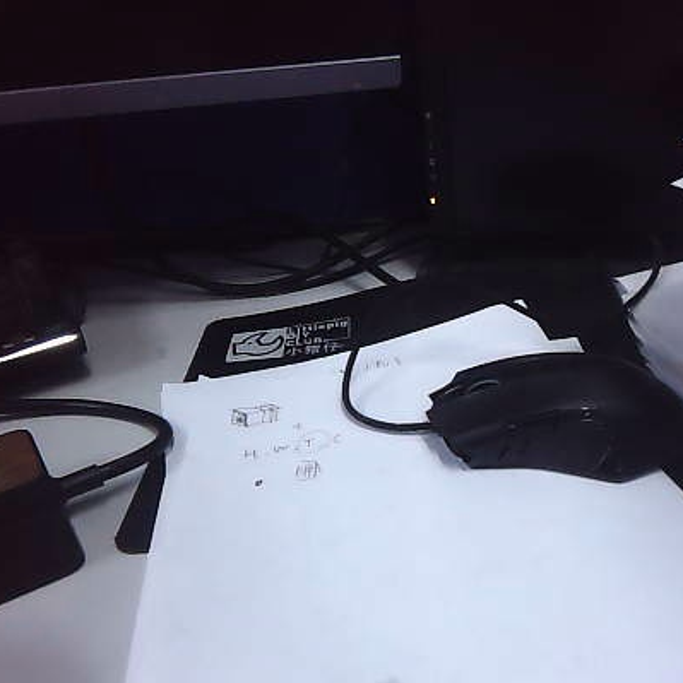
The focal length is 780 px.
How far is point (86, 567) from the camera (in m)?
0.319
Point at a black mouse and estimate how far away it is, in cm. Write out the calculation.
Pixel: (577, 413)
Opposite edges: (558, 471), (569, 353)
Apparent size = √((569 − 558)² + (471 − 353)²) = 119 px
Physical size ≈ 5.6 cm
Depth = focal length × physical size ÷ apparent size = 780 × 5.6 ÷ 119 = 36.7 cm
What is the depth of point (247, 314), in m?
0.508
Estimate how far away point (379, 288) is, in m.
0.513
